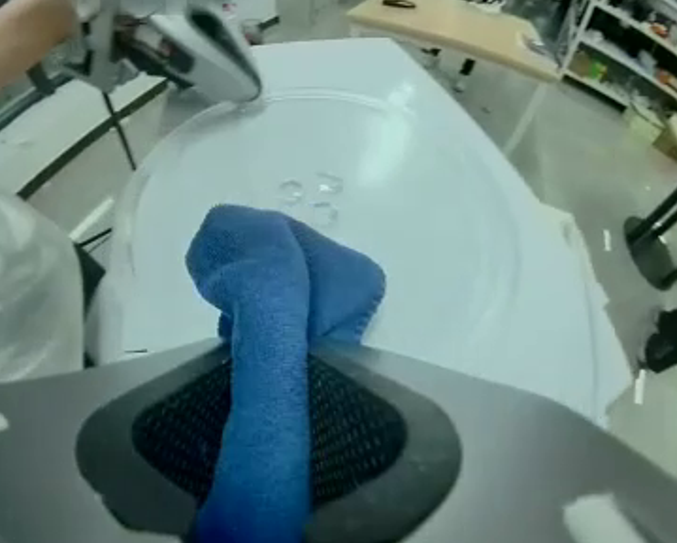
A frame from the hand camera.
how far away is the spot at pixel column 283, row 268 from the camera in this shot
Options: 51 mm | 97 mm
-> 97 mm
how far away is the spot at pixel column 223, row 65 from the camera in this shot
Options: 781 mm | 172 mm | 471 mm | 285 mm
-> 172 mm
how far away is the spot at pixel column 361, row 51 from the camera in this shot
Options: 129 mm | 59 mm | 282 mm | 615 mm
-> 282 mm
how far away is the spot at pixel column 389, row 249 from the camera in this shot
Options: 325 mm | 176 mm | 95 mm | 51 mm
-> 176 mm
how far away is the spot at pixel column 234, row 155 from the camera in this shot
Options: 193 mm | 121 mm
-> 193 mm
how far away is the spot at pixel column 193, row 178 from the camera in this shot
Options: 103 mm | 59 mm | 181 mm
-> 181 mm
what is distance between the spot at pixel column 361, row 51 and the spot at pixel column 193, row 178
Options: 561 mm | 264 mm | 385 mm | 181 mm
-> 264 mm
